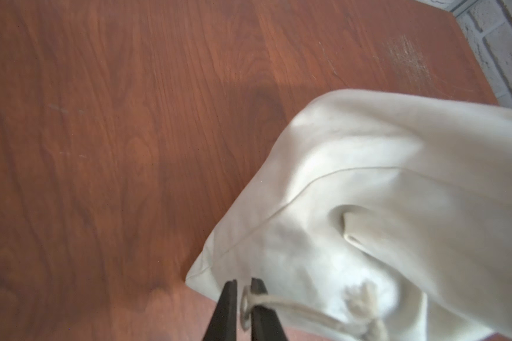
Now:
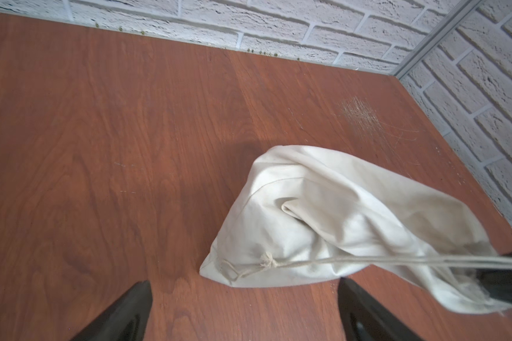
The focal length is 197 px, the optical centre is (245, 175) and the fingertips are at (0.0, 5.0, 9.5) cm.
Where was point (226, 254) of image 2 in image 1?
[228, 275]
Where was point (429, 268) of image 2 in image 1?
out of view
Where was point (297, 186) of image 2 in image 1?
[383, 186]
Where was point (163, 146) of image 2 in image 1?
[131, 84]
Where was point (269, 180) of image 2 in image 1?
[324, 169]
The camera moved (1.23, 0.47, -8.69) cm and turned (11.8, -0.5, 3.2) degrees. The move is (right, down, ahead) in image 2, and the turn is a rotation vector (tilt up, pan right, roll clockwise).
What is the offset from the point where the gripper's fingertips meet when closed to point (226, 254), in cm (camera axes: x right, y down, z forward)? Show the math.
Same point in image 1: (228, 275)
Lens distortion: small
With the camera's turn undone = (228, 275) rotated by (-11.8, 0.5, -3.2) degrees = (235, 334)
Disparity in y = 334 − 254 = 80 px
Pixels from centre = 334 − 175 = 159 px
Depth = (focal length × move down − pixels from centre × move ahead) / disparity = (197 × 0.47 − 159 × (-8.69)) / 80 = (92.59 − (-1381.71)) / 80 = 1474.3 / 80 = 18.4 cm
Right of the camera ≈ -1.7 cm
Down from the camera ≈ 6.9 cm
From the fingertips = (right, down, depth) − fingertips = (-1.7, 6.9, 18.4) − (0.0, 5.0, 9.5) = (-1.7, 1.9, 8.9) cm
Would the fingertips close on that exact spot? no
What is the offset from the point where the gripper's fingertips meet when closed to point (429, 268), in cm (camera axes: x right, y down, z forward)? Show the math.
Same point in image 1: out of view, so can't triangulate
Estimated depth ≈ 12.1 cm
Right of the camera ≈ 11.3 cm
Down from the camera ≈ 5.3 cm
From the fingertips = (right, down, depth) − fingertips = (11.3, 5.3, 12.1) − (0.0, 5.0, 9.5) = (11.3, 0.3, 2.6) cm
Would the fingertips close on that exact spot? no
